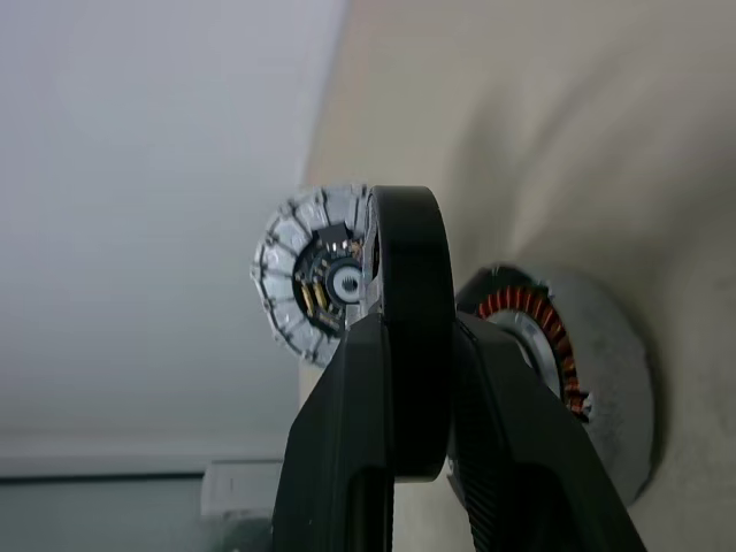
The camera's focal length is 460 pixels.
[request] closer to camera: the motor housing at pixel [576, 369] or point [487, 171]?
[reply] The motor housing at pixel [576, 369].
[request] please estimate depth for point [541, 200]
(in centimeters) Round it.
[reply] The depth is 19 centimeters.
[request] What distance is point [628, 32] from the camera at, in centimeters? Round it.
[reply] 15 centimeters from the camera.
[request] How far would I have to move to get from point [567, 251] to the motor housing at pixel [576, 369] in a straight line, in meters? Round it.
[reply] Just about 0.06 meters.
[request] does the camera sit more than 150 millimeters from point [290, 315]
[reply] yes
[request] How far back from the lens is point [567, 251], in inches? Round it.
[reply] About 7 inches.
